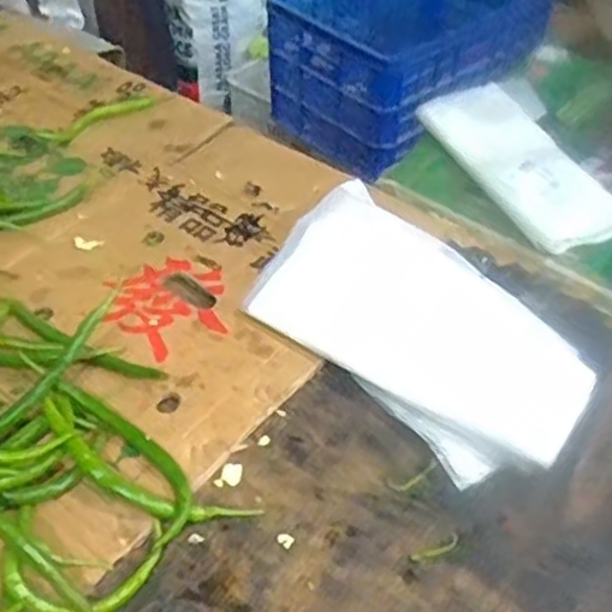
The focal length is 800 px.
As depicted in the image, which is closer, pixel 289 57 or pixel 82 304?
pixel 82 304

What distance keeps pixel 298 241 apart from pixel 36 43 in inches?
21.62

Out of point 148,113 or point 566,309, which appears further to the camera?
point 148,113

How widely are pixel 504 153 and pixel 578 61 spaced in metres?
0.288

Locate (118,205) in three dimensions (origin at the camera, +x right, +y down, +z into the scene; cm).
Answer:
(-20.7, -11.1, 89.4)

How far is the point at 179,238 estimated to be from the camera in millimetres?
857

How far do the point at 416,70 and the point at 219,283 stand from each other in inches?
41.39

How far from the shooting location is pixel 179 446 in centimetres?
67.6

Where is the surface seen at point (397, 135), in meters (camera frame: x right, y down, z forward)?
(0.195, -0.365, 1.717)

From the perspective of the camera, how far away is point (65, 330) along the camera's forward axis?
0.775 meters

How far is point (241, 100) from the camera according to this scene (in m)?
2.107

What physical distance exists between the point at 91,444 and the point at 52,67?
0.626 m

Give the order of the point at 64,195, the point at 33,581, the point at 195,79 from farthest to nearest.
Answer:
the point at 195,79 → the point at 64,195 → the point at 33,581

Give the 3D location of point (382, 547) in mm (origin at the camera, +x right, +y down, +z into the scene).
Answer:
(60, 189, 625)

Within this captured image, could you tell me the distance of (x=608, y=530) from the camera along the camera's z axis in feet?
2.079

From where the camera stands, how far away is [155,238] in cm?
86.2

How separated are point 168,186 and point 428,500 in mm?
477

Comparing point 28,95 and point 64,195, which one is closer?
point 64,195

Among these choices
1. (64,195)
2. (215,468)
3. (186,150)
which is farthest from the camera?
(186,150)

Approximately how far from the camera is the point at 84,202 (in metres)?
0.892

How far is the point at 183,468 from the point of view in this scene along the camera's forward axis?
0.665 meters

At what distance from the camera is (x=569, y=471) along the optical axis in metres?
0.671

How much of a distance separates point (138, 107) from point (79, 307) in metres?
0.323
